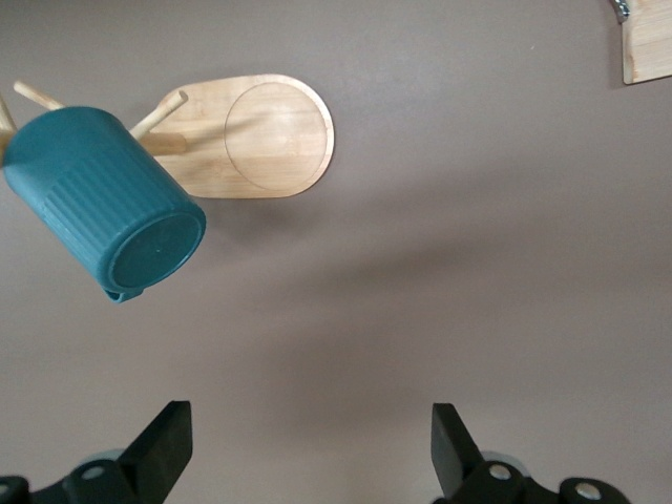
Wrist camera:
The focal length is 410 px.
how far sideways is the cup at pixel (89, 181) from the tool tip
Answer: My estimate is 14.1 centimeters left.
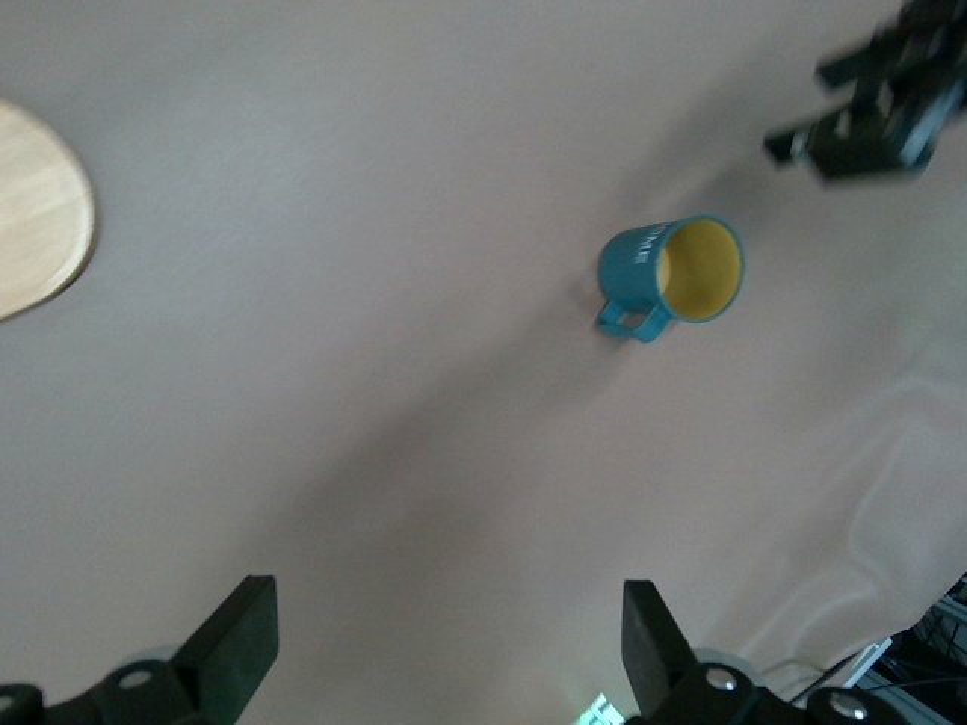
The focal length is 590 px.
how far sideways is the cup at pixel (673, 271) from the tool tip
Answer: My estimate is 17.1 centimeters right.
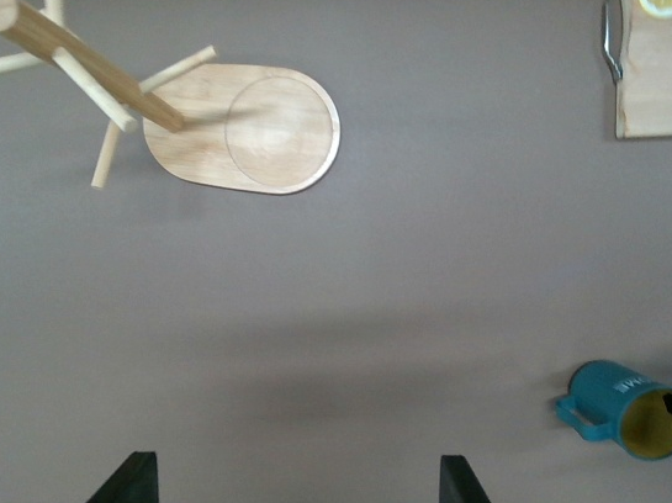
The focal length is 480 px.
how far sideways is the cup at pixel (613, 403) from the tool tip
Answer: My estimate is 30.1 centimeters right.
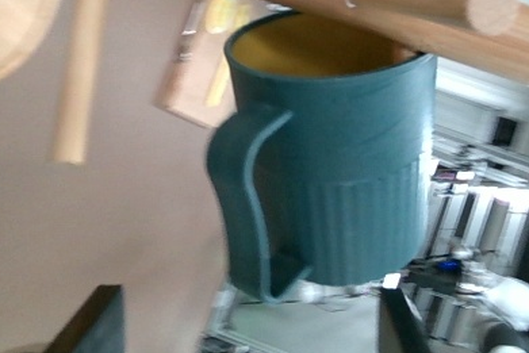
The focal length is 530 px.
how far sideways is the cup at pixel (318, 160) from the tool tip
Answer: My estimate is 2.1 centimeters right.
